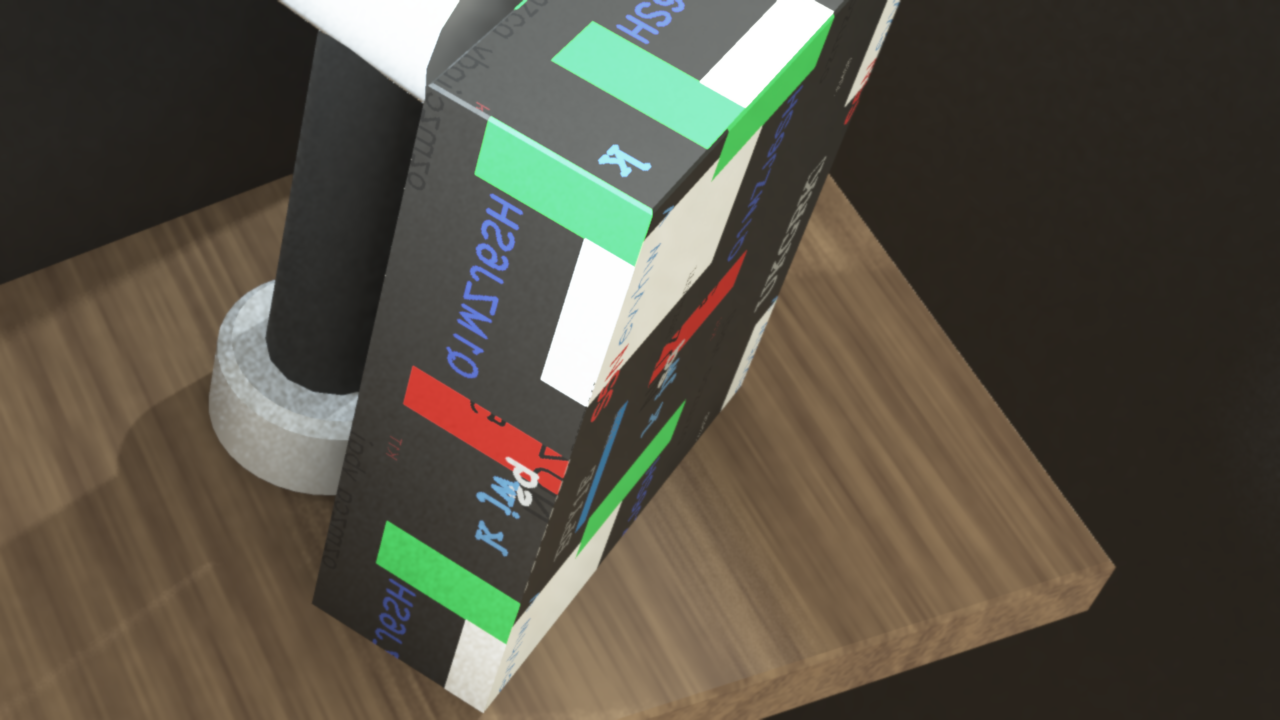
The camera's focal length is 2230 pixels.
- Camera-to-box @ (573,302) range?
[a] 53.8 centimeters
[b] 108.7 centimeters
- a
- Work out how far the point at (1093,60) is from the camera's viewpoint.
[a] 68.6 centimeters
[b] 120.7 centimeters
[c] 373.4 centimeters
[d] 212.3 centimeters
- b
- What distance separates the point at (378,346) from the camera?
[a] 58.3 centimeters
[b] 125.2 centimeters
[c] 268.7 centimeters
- a
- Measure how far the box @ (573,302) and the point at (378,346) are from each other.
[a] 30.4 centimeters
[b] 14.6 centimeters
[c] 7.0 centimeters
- c
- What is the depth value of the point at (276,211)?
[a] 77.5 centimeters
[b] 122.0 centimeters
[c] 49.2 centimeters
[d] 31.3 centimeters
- a
